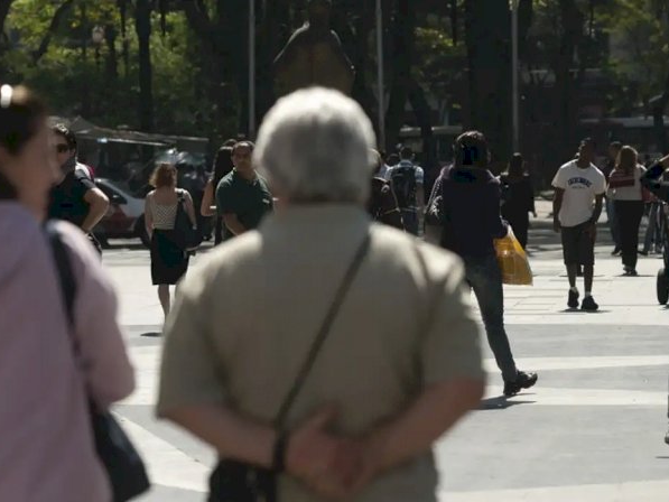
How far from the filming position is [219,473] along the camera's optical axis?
413 cm

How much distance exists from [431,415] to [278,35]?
45217 millimetres

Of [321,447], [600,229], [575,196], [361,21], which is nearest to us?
[321,447]

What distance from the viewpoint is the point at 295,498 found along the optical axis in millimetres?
4003

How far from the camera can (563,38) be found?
62555 mm

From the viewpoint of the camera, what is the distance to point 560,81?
6543 cm

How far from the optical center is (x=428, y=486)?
404cm

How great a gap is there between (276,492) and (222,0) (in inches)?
1697

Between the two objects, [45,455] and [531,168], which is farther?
[531,168]

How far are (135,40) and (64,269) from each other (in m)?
71.4

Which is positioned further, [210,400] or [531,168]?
[531,168]

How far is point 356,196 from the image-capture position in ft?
13.2

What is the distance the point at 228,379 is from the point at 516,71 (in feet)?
178

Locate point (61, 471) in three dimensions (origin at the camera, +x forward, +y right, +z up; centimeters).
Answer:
(411, -52, -42)

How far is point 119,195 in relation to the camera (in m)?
39.2

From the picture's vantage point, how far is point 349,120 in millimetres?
3985

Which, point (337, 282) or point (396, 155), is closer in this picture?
point (337, 282)

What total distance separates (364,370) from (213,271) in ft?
1.12

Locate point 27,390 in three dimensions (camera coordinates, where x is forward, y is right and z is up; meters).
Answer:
(4.09, -0.58, -0.26)

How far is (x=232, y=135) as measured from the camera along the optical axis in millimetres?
54138

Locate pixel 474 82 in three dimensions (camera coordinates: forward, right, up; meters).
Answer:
(44.34, 2.86, 3.45)

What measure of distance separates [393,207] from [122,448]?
10093 millimetres

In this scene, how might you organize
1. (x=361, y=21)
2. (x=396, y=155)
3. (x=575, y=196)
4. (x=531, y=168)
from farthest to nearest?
(x=531, y=168), (x=361, y=21), (x=396, y=155), (x=575, y=196)
